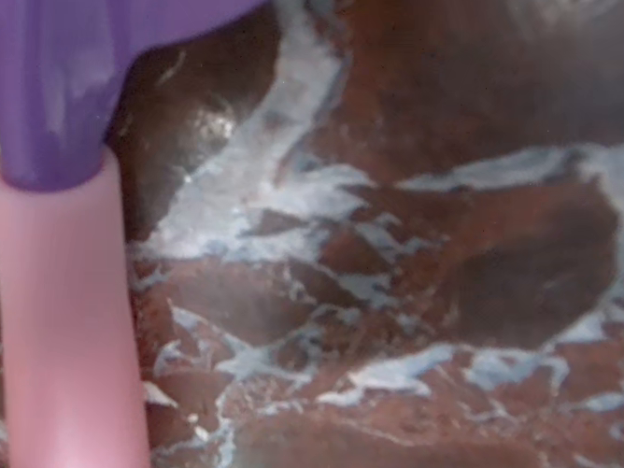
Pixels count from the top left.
1. How far into the scene is the purple shovel at (75, 319), counting from the camera, in m?
0.080 metres.
2. Say which is more distant from the camera: pixel (113, 224) or pixel (408, 370).
Pixel (408, 370).
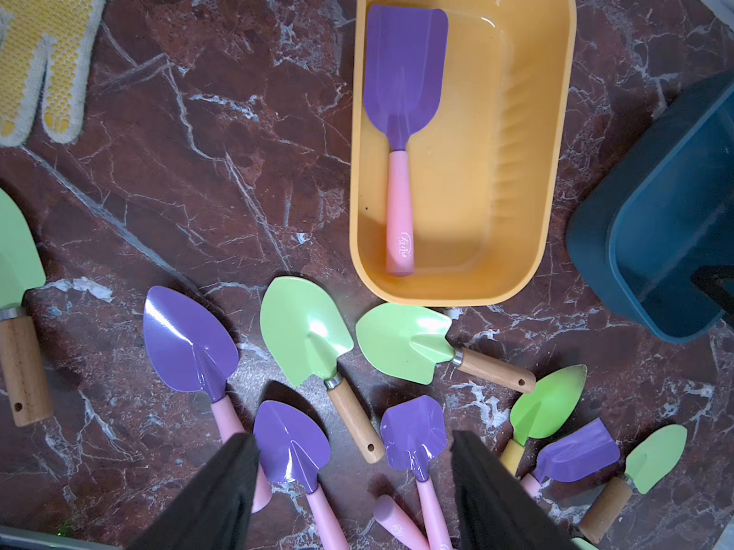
3. How far into the scene is the yellow tub at (529, 191), counting from the camera, in m?
0.274 metres.
